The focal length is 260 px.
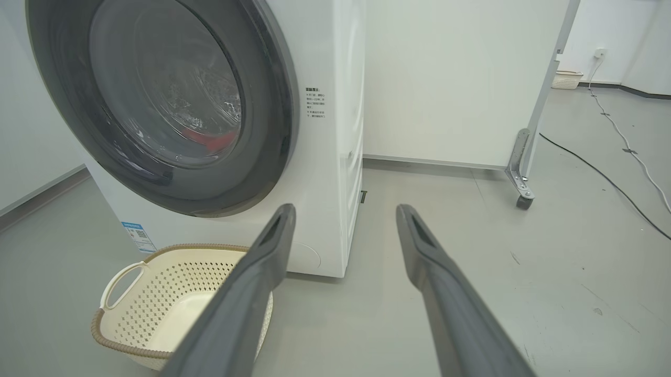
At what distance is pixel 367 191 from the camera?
942 mm

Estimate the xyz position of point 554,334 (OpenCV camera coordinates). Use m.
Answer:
(0.446, 0.300, 0.499)

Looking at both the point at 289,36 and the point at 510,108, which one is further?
the point at 510,108

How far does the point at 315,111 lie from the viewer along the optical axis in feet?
1.269

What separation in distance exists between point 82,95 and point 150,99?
0.106 metres

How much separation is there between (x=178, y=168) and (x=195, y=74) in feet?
0.576

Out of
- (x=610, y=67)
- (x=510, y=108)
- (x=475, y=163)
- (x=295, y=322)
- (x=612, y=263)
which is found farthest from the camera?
(x=610, y=67)

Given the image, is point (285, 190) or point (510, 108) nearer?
point (285, 190)

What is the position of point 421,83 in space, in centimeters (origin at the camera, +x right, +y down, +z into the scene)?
(28.9, -34.0, 85.4)

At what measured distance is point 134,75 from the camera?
0.460 meters

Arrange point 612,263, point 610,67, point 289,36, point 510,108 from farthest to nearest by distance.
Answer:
point 610,67
point 510,108
point 612,263
point 289,36

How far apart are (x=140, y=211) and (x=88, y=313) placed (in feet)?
0.844

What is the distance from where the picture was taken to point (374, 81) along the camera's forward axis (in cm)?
88.0

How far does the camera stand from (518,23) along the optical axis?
2.328 feet

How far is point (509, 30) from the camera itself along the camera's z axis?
72.2 cm

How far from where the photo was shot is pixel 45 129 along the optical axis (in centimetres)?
90.4

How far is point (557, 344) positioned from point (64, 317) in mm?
1051

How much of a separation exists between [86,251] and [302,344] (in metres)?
0.704

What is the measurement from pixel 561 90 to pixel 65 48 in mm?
3059

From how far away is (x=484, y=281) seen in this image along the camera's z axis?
2.016 feet

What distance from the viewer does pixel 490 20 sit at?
720 millimetres

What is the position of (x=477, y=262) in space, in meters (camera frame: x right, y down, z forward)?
(0.373, 0.200, 0.666)

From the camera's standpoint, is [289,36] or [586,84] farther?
[586,84]
